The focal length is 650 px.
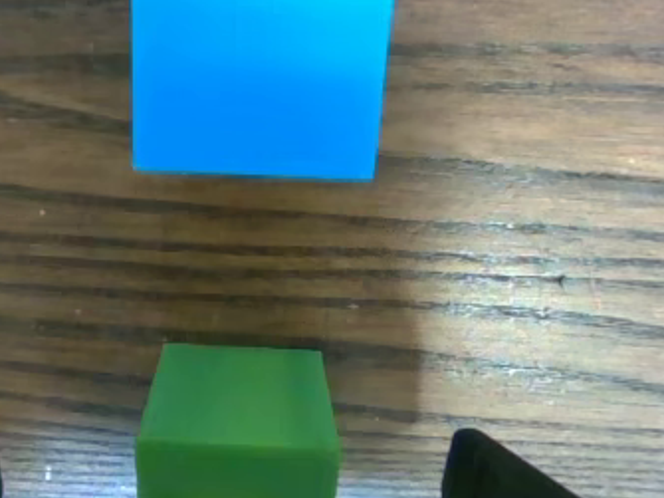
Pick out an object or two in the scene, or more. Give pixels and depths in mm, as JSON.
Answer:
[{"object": "green cube", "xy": [238, 463], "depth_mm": 79}]

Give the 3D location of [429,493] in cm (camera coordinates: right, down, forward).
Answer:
(1.2, 3.0, 8.3)

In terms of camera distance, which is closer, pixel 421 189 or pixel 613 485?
pixel 421 189

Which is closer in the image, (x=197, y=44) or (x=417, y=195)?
(x=197, y=44)

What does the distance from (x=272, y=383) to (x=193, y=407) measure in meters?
0.01

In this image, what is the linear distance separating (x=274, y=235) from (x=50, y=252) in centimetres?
3.5

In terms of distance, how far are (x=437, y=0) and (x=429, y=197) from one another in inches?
1.06

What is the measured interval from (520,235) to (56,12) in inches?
2.92

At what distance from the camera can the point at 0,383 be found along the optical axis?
10.0 centimetres

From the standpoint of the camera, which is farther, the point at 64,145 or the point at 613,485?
the point at 613,485

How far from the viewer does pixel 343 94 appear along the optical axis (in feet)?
0.22

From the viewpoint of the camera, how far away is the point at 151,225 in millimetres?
96

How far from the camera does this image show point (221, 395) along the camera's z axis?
0.09 m

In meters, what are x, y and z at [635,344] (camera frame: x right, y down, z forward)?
(0.047, 0.015, 0.111)

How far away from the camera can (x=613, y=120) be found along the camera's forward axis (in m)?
0.10

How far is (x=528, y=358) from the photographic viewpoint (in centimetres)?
11.0

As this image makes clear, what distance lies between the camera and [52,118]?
89 mm

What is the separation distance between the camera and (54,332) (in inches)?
3.90
